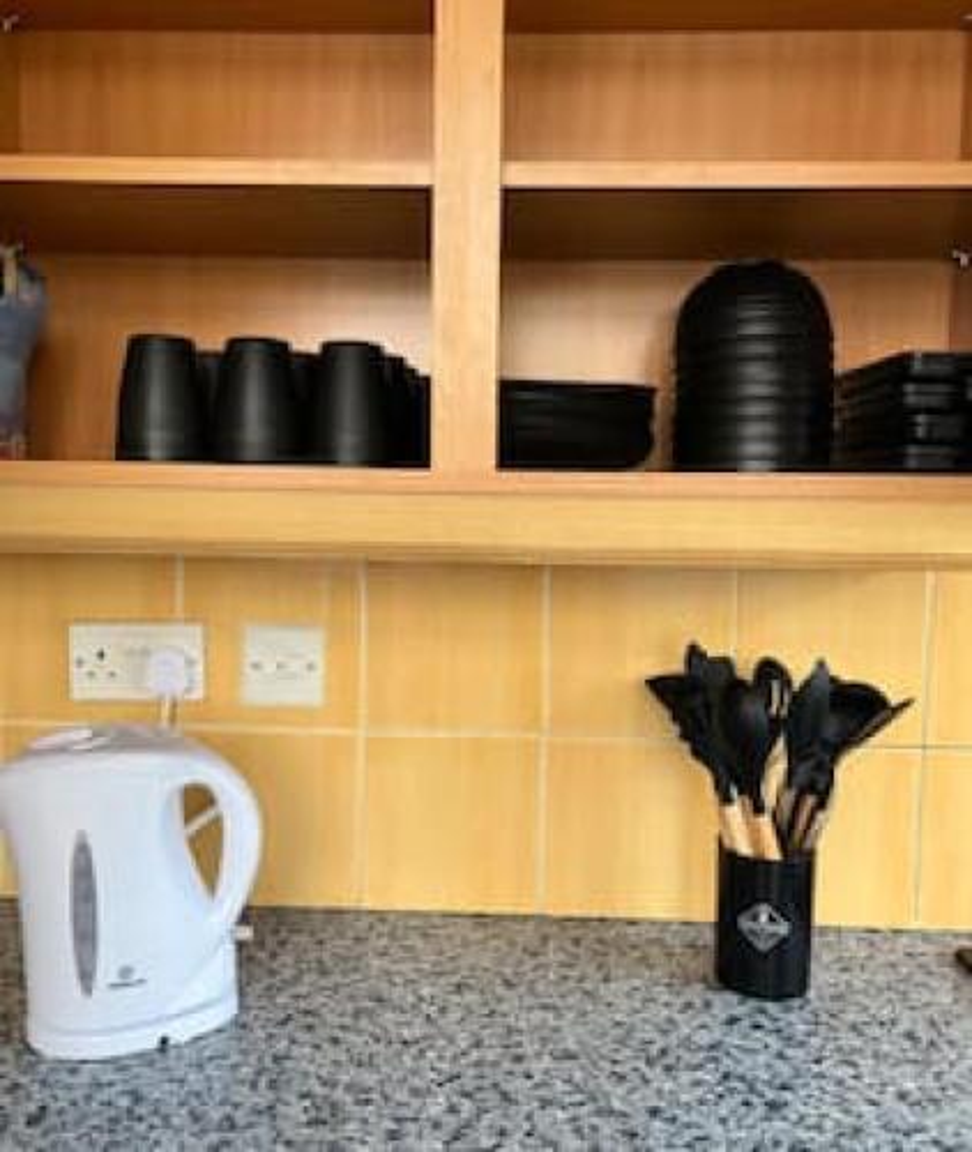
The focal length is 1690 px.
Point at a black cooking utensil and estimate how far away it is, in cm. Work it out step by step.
Pixel: (703, 749)
Edge pixels: (671, 676), (749, 853)
Size in the image = √((749 − 671)² + (853 − 676)²) = 193 px
Actual size ≈ 20.1 cm
Distance from the camera = focal length × actual size ÷ size in the image = 1690 × 20.1 ÷ 193 = 176.0 cm
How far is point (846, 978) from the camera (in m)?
1.760
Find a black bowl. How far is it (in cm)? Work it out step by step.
Pixel: (754, 302)
Edge pixels: (682, 307), (823, 298)
Size in the image = √((823 − 682)² + (307 − 298)²) = 141 px
Actual size ≈ 13.2 cm
Distance from the camera = focal length × actual size ÷ size in the image = 1690 × 13.2 ÷ 141 = 158.2 cm
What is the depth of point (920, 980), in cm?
176.1
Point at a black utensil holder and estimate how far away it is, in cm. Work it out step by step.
Pixel: (765, 925)
Edge pixels: (763, 860), (765, 998)
Size in the image = √((765 − 763)² + (998 − 860)²) = 138 px
Actual size ≈ 13.8 cm
Distance from the camera = focal length × actual size ÷ size in the image = 1690 × 13.8 ÷ 138 = 169.0 cm
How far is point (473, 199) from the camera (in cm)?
152.2
